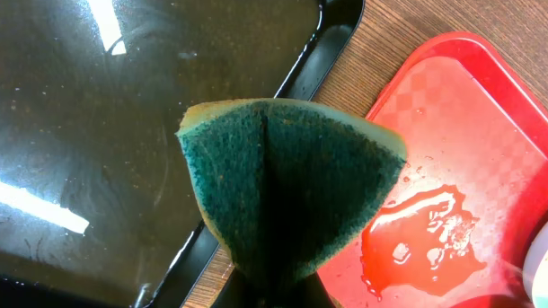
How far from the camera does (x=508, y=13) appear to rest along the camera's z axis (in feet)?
0.708

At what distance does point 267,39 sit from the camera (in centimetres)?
18.1

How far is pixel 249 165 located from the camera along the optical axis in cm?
7.1

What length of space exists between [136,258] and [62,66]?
5.05 inches

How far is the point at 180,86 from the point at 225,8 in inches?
2.09

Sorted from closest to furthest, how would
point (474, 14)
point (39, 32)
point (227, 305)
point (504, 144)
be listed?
point (227, 305) → point (39, 32) → point (474, 14) → point (504, 144)

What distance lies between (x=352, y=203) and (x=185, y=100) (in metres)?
0.141

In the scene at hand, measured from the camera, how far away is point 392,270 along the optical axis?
255mm

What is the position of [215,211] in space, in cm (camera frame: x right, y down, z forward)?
(-1.4, 1.4, 7.0)

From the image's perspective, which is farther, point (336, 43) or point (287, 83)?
point (287, 83)

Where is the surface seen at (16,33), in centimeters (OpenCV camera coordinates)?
(-13.5, -6.3, 15.4)

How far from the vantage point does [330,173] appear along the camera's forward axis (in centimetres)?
6.9

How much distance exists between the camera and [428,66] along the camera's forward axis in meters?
0.209

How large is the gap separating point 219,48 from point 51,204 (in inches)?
5.54

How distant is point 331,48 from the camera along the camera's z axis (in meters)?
0.168

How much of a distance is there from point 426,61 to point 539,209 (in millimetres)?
202

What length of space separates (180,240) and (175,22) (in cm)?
14.0

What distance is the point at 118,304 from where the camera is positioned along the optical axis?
0.672 ft

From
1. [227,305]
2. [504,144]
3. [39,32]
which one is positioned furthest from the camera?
[504,144]

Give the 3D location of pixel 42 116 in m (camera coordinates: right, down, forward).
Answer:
(-0.131, -0.021, 0.165)

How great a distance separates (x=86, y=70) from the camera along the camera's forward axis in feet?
0.539

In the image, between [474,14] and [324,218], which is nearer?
[324,218]

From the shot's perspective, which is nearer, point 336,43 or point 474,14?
point 336,43
